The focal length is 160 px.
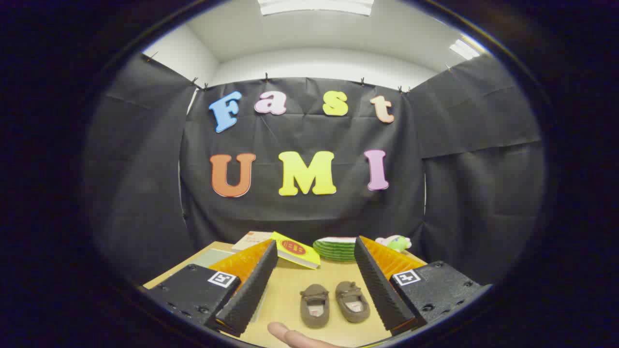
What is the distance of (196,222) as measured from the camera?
32.92 inches

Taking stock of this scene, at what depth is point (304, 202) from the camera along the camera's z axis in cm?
90.6

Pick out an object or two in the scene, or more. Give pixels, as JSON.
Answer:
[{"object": "wooden table", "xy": [295, 295]}]

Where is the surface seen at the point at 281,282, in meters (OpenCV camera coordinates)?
(-0.132, 0.494, 0.469)

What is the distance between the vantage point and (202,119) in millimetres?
896

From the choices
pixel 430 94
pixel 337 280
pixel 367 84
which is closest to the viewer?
pixel 337 280

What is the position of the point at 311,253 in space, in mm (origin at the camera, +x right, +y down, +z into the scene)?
(-11, 430, 654)

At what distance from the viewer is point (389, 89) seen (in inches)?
38.15

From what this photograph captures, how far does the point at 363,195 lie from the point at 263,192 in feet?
1.981

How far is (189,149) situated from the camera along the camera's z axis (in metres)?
0.852

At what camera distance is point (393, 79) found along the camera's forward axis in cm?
96.3

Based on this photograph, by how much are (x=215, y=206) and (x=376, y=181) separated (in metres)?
1.055

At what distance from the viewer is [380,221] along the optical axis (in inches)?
35.26

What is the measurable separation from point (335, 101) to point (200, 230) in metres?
1.415

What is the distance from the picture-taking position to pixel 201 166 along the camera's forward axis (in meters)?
0.876

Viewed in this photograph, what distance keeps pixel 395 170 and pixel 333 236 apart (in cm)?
61.8

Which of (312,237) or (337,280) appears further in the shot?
(312,237)

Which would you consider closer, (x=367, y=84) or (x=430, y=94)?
(x=430, y=94)
